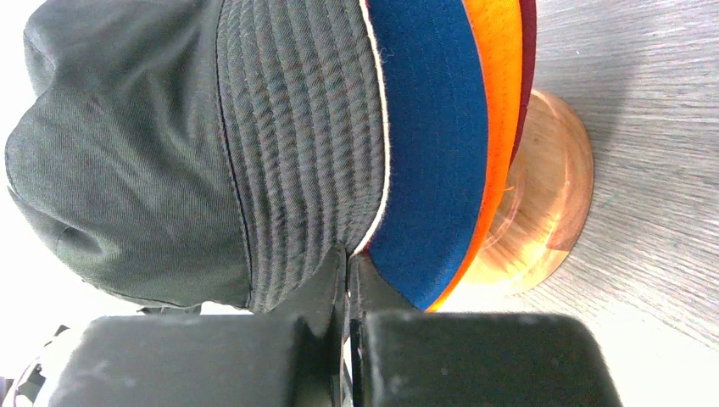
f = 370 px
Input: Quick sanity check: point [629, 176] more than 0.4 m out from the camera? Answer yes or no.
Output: No
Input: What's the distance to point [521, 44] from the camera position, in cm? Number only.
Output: 11.5
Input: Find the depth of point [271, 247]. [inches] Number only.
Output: 5.4
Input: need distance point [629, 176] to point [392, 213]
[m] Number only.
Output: 0.148
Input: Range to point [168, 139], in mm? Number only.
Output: 128
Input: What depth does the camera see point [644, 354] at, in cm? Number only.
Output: 17.4
